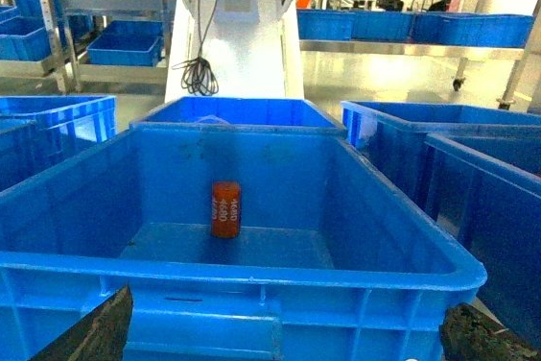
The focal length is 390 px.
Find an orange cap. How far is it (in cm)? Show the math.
Location: (225, 209)
Edges: (225, 237), (226, 181)
Span in the image = √((226 − 225)² + (237 − 181)²) = 56 px
Real span ≈ 8.5 cm
Distance from the camera = focal length × real span / span in the image = 390 × 8.5 / 56 = 59.2 cm
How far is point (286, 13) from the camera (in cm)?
127.3
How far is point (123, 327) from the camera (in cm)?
9.8
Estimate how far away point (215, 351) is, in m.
0.21
